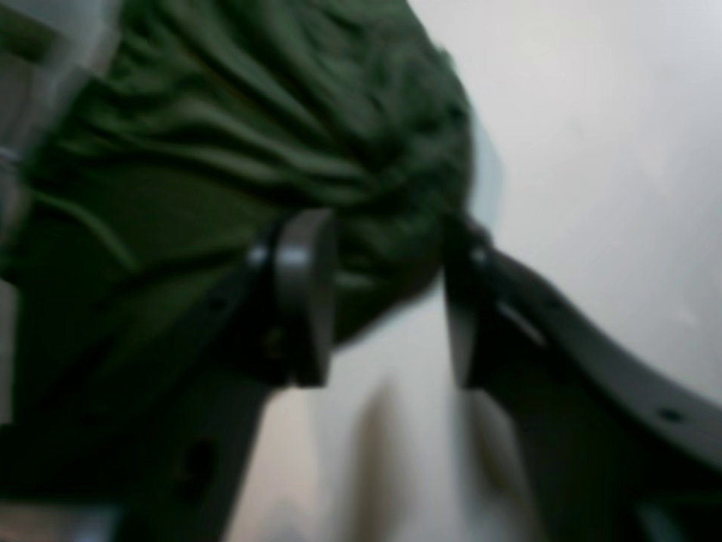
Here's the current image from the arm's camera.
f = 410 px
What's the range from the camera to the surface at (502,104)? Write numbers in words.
Seven inches.
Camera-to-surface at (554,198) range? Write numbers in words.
Seven inches.
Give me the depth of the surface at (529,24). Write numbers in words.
Seven inches.
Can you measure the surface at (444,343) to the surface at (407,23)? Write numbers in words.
Seven inches.
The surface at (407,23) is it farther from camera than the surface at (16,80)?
No.
